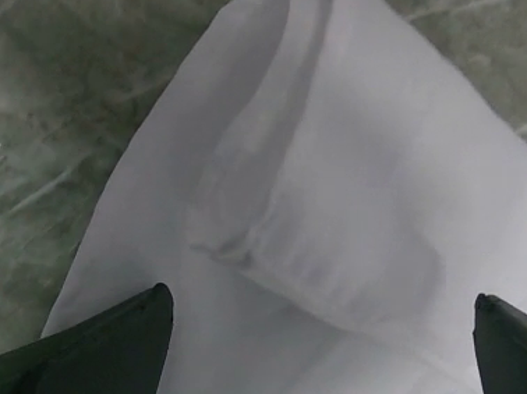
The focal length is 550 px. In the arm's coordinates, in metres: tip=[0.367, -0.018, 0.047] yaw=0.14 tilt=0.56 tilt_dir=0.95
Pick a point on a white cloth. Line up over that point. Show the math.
White cloth: at (315, 162)
Going straight down, the gripper lands at: (287, 249)
Offset right in the picture ≈ 0.010 m
Offset up in the picture ≈ 0.028 m
Picture right, in the arm's axes = (cos(yaw), sin(yaw)) = (cos(0.14), sin(0.14)) = (0.990, 0.140)
Picture up, in the arm's axes = (-sin(yaw), cos(yaw)) = (-0.140, 0.990)
Move = offset right · picture right + offset up · picture up = 0.010 · (0.990, 0.140) + 0.028 · (-0.140, 0.990) = (0.006, 0.029) m
New position = tip + move = (0.367, -0.018) + (0.006, 0.029) = (0.373, 0.011) m
Distance to move = √(0.006² + 0.029²) = 0.030 m
Lined up to begin with (within 0.02 m)? 0.030 ≥ 0.02, so no
